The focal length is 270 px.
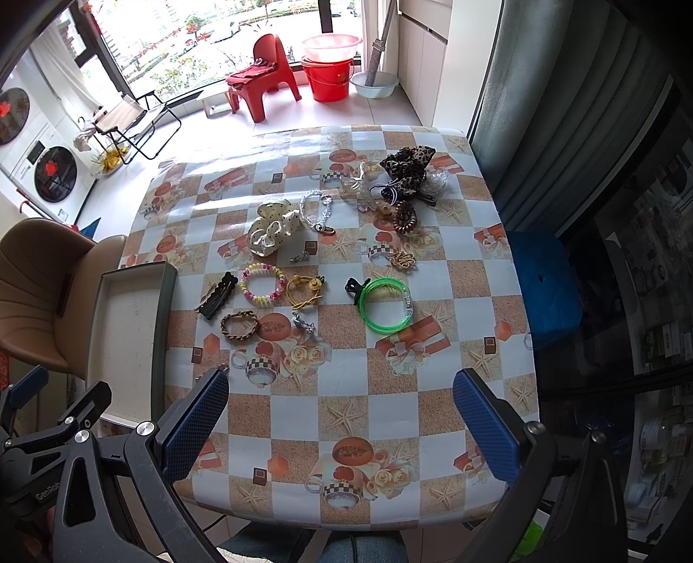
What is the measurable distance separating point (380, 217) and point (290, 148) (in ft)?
0.83

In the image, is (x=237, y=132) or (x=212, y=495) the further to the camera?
(x=237, y=132)

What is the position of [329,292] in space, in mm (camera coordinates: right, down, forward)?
(-14, -4, 383)

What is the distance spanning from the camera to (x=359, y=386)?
33.5cm

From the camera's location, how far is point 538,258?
0.51 m

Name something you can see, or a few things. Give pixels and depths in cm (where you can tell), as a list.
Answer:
- box (163,312): 37.2 cm
- bead bracelet (262,285)
- green bangle (386,305)
- braided bracelet (239,326)

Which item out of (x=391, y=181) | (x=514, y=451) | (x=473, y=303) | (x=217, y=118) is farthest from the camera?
(x=217, y=118)

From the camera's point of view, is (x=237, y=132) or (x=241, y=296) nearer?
(x=241, y=296)

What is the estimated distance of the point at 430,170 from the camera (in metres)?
0.45

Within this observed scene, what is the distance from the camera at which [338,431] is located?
31.5cm

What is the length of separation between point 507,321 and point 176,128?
242.9 cm

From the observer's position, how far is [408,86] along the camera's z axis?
1.22 metres

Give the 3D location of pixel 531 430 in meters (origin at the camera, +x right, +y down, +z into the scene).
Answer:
(0.062, 0.044, 0.061)

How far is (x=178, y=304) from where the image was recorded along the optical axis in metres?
0.40

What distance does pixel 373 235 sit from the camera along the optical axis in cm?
41.1

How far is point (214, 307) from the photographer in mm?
383

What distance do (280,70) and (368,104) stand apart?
623mm

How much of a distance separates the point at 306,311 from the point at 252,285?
9.7 cm
